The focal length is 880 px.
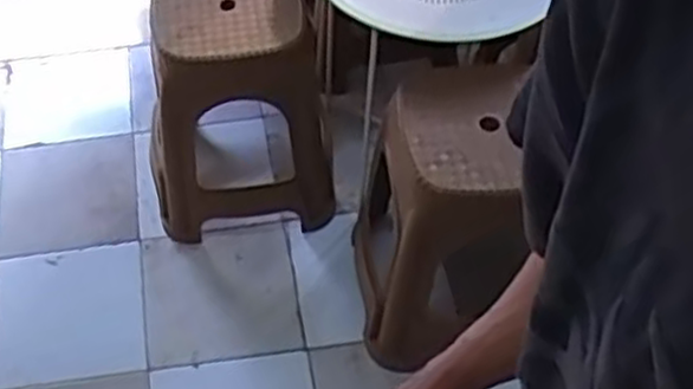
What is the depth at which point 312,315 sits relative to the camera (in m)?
1.690

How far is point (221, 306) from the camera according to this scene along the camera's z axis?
1696 millimetres

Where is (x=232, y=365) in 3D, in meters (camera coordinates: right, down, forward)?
(-0.213, 0.320, 1.620)

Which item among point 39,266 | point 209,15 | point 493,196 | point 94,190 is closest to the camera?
point 493,196

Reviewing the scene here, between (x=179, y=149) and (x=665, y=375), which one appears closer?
(x=665, y=375)

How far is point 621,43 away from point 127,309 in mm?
1493

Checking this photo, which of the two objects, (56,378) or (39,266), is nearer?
(56,378)

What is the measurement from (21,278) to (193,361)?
39.9 centimetres

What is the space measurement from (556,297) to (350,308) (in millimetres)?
1358

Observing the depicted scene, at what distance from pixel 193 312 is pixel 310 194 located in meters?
0.340

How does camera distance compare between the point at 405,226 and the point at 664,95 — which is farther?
the point at 405,226

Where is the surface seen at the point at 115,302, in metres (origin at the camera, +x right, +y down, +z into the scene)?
(-0.454, 0.212, 1.687)

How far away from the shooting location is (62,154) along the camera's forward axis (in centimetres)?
190.1

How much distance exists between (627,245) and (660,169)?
31 millimetres

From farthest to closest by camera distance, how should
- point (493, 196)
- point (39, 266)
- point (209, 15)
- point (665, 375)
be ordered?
1. point (39, 266)
2. point (209, 15)
3. point (493, 196)
4. point (665, 375)

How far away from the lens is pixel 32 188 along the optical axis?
1850 mm

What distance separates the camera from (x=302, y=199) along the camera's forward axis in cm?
177.4

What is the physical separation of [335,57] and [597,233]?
1.609 meters

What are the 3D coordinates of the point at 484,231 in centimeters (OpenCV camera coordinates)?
(20.9, 5.7, 138.2)

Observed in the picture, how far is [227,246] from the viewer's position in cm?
178.4

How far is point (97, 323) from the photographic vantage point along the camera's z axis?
1.655 m

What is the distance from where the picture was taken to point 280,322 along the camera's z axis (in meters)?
1.680

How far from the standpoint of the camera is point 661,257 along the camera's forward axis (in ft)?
0.954
